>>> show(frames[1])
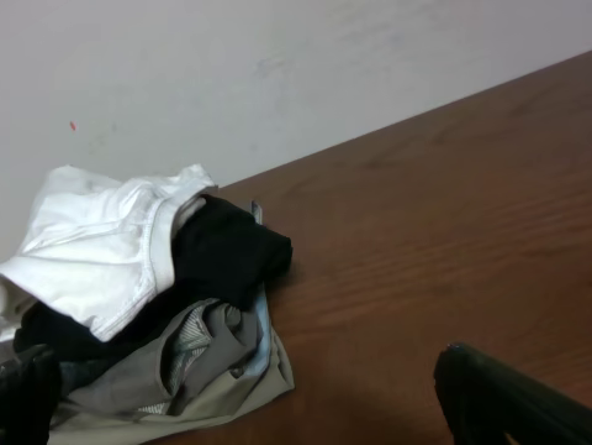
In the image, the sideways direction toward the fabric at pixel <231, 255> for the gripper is left.
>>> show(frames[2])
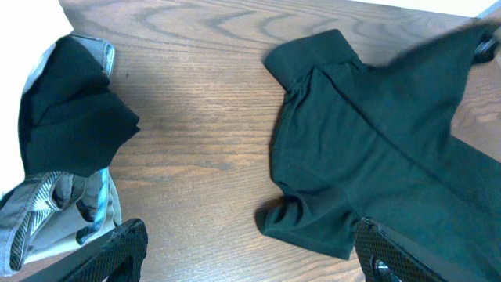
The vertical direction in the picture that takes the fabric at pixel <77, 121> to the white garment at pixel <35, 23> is up.
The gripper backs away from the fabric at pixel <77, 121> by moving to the right.
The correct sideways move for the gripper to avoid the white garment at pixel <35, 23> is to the right.
